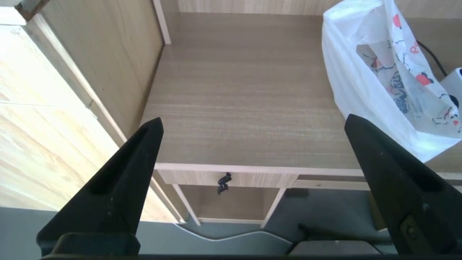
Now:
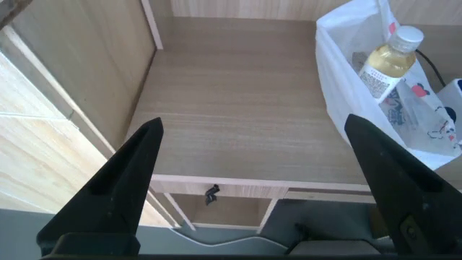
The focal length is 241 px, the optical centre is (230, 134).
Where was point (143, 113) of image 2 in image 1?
[154, 105]
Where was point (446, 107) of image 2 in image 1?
[449, 95]
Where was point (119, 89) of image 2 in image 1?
[132, 81]
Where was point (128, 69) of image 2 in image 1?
[139, 62]
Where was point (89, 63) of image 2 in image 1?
[105, 54]
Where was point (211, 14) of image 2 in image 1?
[217, 10]
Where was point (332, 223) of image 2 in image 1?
[335, 216]
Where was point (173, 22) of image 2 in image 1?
[179, 18]
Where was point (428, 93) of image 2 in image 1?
[432, 81]
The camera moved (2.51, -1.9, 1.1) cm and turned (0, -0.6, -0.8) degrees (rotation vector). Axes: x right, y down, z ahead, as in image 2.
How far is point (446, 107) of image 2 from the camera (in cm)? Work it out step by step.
In image 1: (449, 95)
Lens distortion: small
With the camera's turn undone = (449, 95) rotated by (0, 0.6, 0.8) degrees = (454, 98)
Parallax in y = 98 - 107 = -9 px, too small to triangulate
Depth ~ 45.1 cm
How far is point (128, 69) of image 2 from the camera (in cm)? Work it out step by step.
In image 1: (139, 62)
Lens distortion: small
With the camera's turn undone = (139, 62) rotated by (0, 0.6, 0.8) degrees = (143, 61)
Parallax in x = 143 - 128 = 15 px
Pixels from centre = 143 - 230 = -87 px
Depth = (focal length * move right - pixels from centre * move ahead) / parallax = (241 * 2.51 - (-87) * 1.1) / 15 = (604.91 - (-95.7)) / 15 = 700.61 / 15 = 46.7 cm
